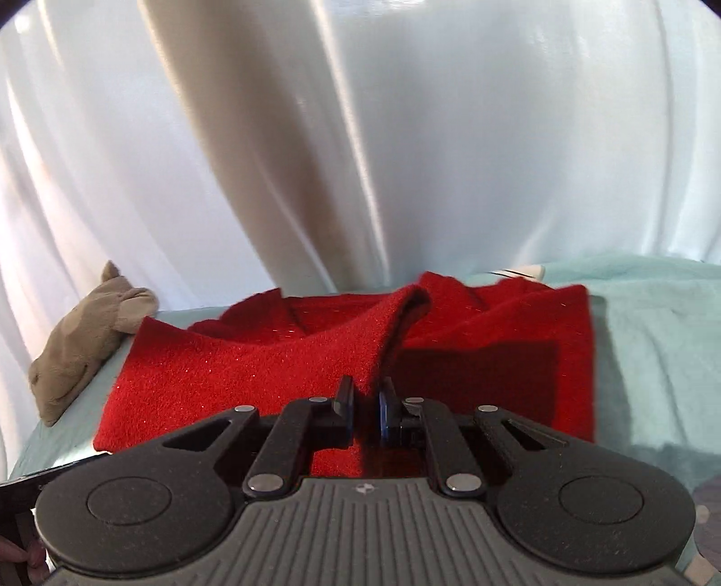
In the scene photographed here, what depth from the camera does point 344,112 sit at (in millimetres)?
263

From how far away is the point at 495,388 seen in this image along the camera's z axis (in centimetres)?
20.9

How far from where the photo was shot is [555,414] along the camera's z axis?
17.6 cm

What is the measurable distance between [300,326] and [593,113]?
0.362 meters

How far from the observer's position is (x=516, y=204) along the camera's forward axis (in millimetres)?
305

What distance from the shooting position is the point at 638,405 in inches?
6.81

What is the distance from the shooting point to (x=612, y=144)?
0.738ft

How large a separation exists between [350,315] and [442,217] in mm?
138

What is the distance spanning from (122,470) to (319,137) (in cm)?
32.1

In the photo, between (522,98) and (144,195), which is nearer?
(522,98)

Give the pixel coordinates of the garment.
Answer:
(252,356)

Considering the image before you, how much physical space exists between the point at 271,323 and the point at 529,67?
366mm

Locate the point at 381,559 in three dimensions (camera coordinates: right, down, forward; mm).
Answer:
(2, 37, 39)

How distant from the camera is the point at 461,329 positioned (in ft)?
0.849

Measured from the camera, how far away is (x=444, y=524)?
4.6cm

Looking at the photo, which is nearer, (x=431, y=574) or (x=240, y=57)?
(x=431, y=574)

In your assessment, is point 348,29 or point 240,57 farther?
point 240,57

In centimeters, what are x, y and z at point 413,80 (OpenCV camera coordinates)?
(4.2, -18.8, 23.6)
